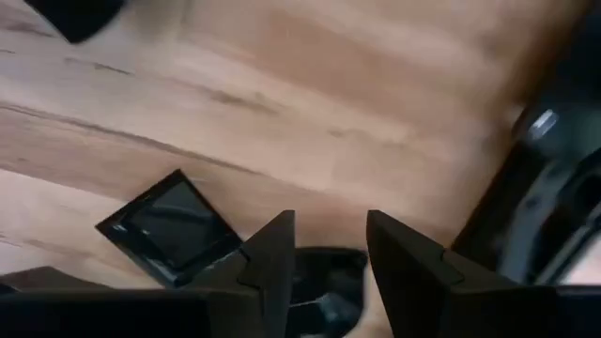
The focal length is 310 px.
If air were blown at the square plate near x=174, y=225 from the outside inward toward the photo's middle, which way would the square plate near x=174, y=225 be pushed, left or right? Answer: Right
Which way, left or right, should the square plate near x=174, y=225 be pushed, as seen from the camera, to bring it to the middle of the picture? Answer: Right
